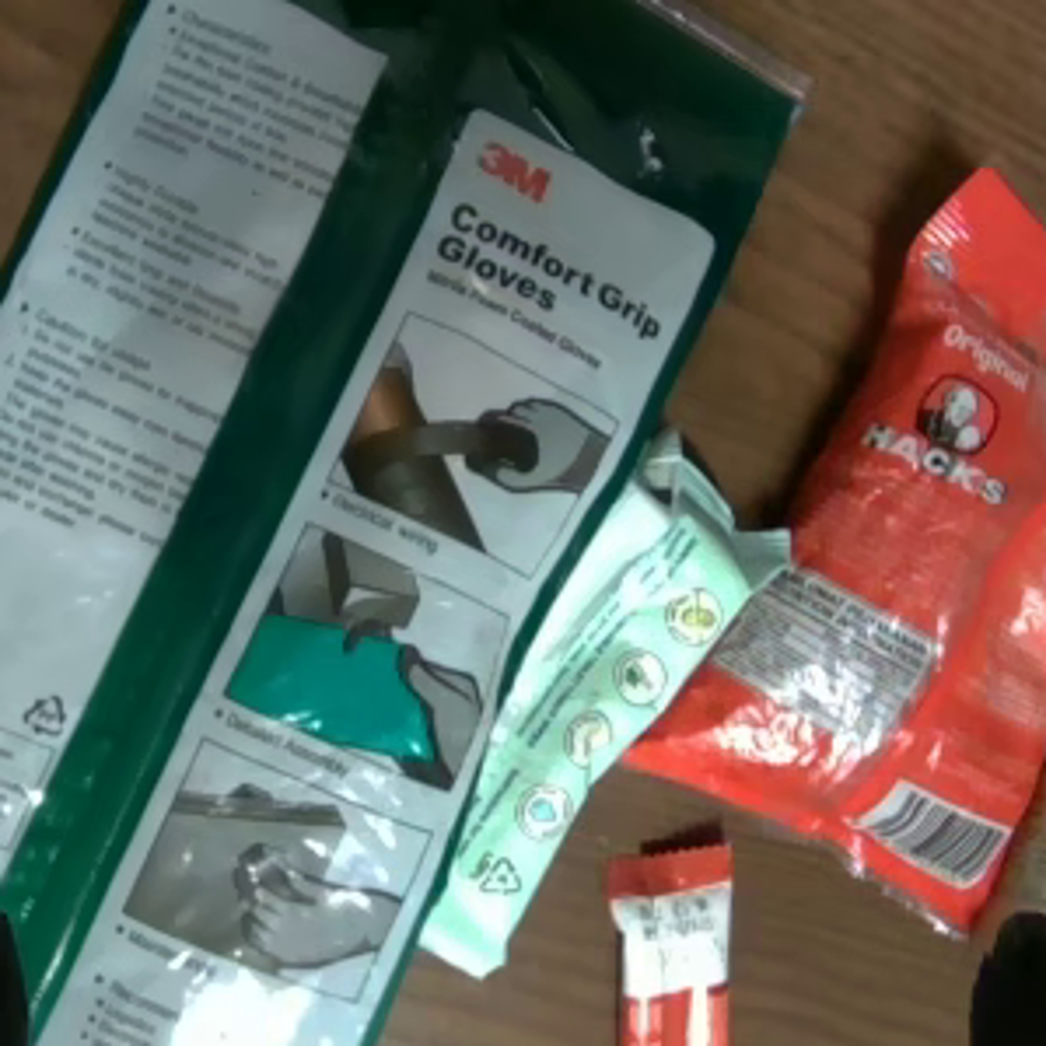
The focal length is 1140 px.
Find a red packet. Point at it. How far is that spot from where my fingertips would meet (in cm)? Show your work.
Where the fingertips would meet: pixel (479, 977), depth ≈ 9.5 cm
Red packet: pixel (666, 886), depth ≈ 28.4 cm
Forward = object depth − fingertip depth = 28.4 − 9.5 = 18.9 cm
Right of the fingertips ≈ 4.5 cm
Down from the fingertips ≈ 4.4 cm
Distance = √(forward² + right² + down²) = √(18.9² + 4.5² + 4.4²) = 19.9 cm
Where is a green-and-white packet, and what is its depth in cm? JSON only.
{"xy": [666, 575], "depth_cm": 25.5}
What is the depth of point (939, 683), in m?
0.27
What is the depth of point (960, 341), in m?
0.26
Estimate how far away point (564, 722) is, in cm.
25.3
